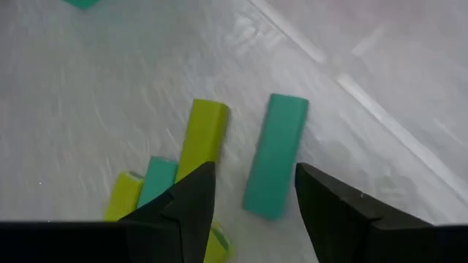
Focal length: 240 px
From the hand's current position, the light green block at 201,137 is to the left.
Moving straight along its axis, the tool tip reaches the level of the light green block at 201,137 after 5.7 centimeters.
